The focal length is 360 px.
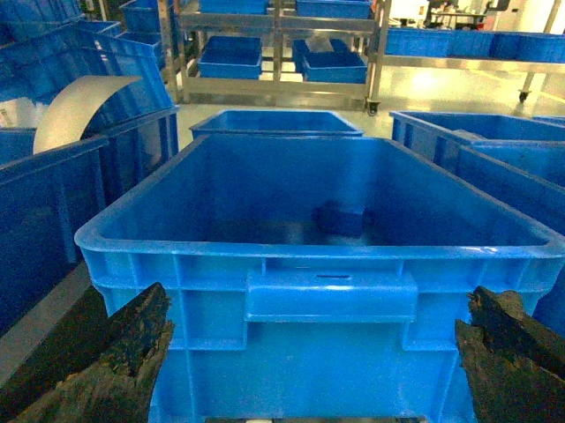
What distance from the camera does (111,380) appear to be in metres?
0.073

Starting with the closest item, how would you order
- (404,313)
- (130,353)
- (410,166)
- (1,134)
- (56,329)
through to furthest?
(130,353) < (404,313) < (56,329) < (410,166) < (1,134)

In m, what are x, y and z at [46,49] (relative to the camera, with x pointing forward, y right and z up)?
(0.563, -0.388, 0.273)

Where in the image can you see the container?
(327, 256)

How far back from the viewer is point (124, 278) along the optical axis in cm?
21.9

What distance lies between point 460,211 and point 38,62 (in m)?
0.659

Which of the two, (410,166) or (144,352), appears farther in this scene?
(410,166)

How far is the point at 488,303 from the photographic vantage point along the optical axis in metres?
0.090

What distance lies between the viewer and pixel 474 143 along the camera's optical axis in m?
0.593

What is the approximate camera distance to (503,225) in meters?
0.287

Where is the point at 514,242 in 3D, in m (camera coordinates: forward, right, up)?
(0.273, 0.172, -0.017)

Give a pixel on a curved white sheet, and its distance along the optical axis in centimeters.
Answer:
(80, 106), 52.6 centimeters

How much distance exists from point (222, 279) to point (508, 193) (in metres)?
0.392

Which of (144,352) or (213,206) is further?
(213,206)

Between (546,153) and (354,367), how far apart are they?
550 millimetres

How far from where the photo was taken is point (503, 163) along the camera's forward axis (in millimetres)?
468

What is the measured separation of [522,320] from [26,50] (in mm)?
728

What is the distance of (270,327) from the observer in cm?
24.1

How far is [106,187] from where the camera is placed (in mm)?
601
